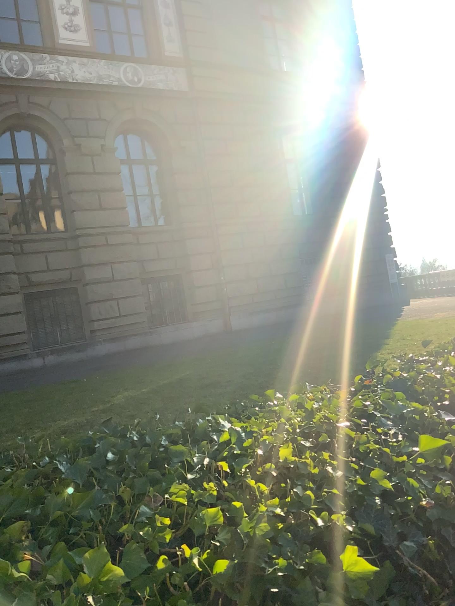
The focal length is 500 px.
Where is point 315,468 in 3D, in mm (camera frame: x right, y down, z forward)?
(179, 349, 1018)

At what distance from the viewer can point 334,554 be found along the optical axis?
849 millimetres

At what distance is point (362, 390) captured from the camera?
1.54m

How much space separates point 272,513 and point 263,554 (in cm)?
7

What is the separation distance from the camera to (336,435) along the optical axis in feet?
3.83

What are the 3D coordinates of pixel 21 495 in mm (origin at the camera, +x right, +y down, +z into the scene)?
(-381, 369, 936)

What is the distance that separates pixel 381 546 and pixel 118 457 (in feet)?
1.74

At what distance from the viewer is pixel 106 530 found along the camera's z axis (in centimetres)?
84

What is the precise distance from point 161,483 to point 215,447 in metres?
0.18

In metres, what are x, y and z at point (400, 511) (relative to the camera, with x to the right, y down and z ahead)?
(0.32, 0.40, 0.93)

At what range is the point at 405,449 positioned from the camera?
3.61ft

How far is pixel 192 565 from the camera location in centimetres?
77

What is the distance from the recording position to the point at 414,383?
1.56m

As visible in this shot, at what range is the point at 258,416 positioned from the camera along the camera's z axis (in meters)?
1.28

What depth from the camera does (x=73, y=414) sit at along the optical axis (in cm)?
473

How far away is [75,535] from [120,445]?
0.28m
